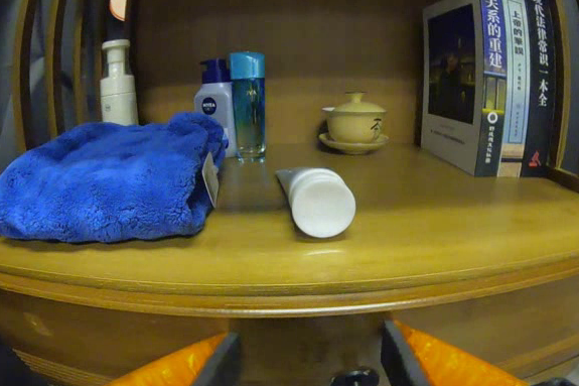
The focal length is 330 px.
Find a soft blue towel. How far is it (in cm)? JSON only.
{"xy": [107, 184], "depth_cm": 17.4}
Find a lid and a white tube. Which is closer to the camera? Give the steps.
Lid: pixel (245, 61), depth ≈ 33.2 cm
White tube: pixel (321, 200), depth ≈ 19.0 cm
Compare the depths: 19.0 < 33.2
Closer to the camera: white tube
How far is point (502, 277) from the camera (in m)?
0.156
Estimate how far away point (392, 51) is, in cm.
43.9
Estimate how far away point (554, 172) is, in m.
0.302
